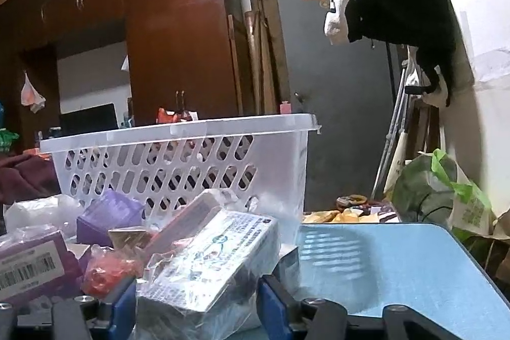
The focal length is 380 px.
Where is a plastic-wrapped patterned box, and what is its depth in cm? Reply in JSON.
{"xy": [208, 281], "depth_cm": 12.7}
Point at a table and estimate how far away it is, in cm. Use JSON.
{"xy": [406, 290], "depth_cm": 24.2}
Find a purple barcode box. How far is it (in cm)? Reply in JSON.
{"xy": [24, 268], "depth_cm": 19.2}
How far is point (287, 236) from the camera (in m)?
0.34
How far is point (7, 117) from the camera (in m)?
3.16
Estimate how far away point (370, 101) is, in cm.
248.1
